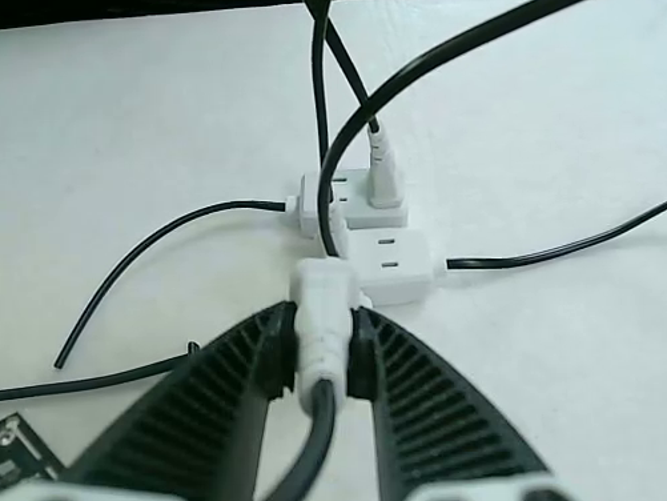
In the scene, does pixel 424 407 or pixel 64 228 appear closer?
pixel 424 407

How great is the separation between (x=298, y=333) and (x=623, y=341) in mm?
174

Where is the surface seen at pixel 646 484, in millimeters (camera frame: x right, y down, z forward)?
(110, 82, 218)

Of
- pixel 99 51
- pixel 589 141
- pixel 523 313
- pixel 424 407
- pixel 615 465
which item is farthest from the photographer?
pixel 99 51

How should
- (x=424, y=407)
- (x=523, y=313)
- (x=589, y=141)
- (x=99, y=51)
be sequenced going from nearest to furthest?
(x=424, y=407)
(x=523, y=313)
(x=589, y=141)
(x=99, y=51)

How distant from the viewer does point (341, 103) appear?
0.328 metres

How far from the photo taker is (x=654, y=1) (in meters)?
0.366

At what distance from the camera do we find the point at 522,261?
26.7cm

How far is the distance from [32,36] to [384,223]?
25.7cm

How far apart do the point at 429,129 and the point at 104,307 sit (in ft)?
0.592

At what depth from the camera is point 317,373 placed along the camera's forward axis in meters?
0.118

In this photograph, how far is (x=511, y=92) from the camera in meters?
0.327

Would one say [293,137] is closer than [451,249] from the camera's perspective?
No

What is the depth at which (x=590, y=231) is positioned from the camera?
0.277 metres

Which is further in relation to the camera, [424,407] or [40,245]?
[40,245]

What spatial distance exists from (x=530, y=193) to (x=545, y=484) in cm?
22.8

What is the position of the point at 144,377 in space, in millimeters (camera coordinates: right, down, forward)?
(-76, 51, 246)

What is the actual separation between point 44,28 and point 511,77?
0.284 meters

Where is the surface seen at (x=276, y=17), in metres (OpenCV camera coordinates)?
(-0.035, -0.144, 0.369)

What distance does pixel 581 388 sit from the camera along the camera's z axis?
0.238m

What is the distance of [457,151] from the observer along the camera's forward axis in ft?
1.004

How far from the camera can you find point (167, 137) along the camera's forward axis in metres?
0.316

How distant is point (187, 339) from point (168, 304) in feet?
0.063
